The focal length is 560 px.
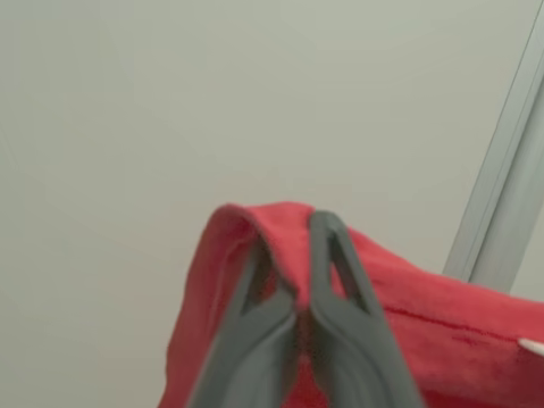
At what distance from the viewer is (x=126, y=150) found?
0.410m

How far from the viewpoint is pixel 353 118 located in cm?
44.7

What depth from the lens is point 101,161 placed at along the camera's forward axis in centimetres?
40.7

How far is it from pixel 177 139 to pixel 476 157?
253 mm

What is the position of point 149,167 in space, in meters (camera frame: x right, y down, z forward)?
(-0.089, -0.027, 0.413)

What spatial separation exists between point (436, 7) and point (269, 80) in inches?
6.37

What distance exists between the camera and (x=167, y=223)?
416 millimetres

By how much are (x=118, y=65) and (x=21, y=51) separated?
6.5 cm

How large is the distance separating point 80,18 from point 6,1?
0.049 metres

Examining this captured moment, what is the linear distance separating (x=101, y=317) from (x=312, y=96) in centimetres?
22.9

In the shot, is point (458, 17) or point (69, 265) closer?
point (69, 265)

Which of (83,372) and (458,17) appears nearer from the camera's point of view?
(83,372)

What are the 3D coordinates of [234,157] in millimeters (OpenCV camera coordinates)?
(-28, -35, 426)

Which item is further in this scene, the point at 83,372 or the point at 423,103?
the point at 423,103

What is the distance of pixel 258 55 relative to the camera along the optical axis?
0.431m

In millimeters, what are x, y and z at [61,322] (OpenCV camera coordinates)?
(-147, 83, 401)

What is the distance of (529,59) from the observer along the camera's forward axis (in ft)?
1.580

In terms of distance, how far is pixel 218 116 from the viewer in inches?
16.72

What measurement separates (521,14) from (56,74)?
1.285 feet

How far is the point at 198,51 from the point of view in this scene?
0.422 meters

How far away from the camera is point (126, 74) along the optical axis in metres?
0.411
